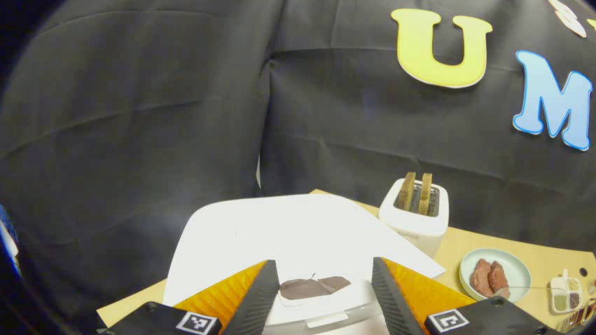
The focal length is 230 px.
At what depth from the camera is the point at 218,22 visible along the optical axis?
0.650 metres

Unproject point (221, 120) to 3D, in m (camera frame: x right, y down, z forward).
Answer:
(-0.294, -0.199, 0.800)

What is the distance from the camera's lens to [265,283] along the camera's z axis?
12.3 cm

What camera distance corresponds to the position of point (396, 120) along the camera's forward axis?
69.3 cm

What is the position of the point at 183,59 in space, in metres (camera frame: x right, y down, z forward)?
(-0.409, -0.419, 0.620)

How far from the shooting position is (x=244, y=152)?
0.906 metres

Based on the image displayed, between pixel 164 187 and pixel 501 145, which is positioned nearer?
pixel 501 145

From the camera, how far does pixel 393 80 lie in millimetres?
659

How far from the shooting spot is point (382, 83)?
0.684m

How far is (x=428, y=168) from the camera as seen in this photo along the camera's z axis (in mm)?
664

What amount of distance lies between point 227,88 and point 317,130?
40.5 centimetres

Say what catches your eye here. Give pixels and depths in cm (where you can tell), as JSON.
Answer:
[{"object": "cooker", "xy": [298, 242]}, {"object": "toaster", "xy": [414, 213], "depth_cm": 39.7}]

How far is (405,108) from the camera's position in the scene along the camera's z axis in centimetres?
66.2

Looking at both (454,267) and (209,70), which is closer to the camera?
(454,267)

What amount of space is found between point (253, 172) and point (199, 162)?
0.851 ft

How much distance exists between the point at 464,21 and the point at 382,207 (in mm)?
767

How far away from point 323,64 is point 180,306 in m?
0.911

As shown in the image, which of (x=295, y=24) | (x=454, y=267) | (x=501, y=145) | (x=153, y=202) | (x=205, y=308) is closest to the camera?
(x=205, y=308)
